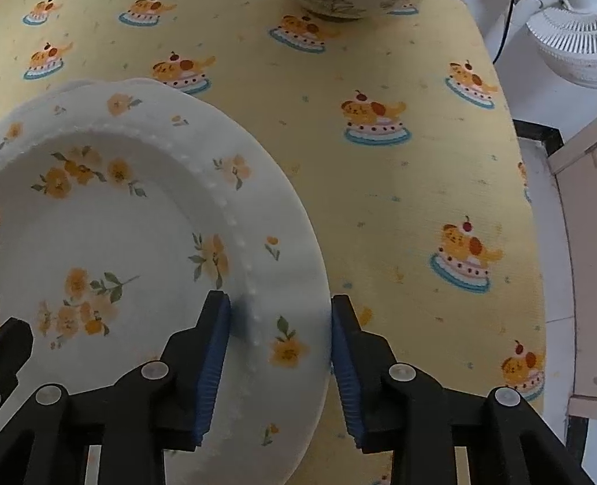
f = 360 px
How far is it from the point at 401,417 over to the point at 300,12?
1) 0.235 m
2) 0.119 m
1)

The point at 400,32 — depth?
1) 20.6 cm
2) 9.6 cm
1)

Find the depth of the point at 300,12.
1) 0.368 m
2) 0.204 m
2)

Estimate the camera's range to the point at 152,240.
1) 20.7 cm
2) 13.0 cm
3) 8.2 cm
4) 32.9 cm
2)

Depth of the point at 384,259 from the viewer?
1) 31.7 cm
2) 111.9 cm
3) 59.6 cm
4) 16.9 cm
4)

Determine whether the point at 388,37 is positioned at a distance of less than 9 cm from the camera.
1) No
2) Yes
1)

